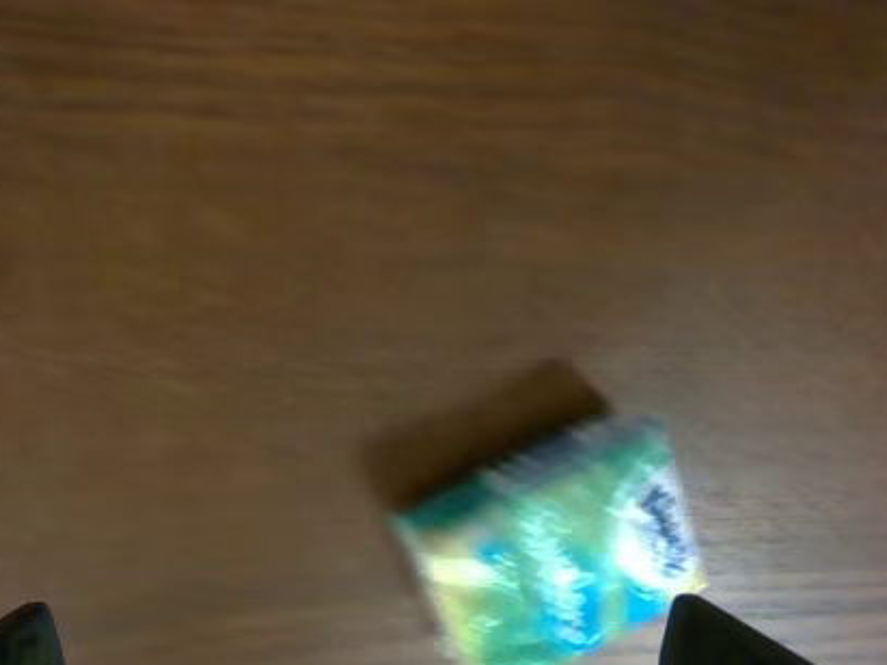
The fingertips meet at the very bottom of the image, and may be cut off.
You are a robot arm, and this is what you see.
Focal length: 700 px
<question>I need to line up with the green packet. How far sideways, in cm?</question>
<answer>5.0 right</answer>
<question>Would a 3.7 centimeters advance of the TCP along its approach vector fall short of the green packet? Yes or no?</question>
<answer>yes</answer>
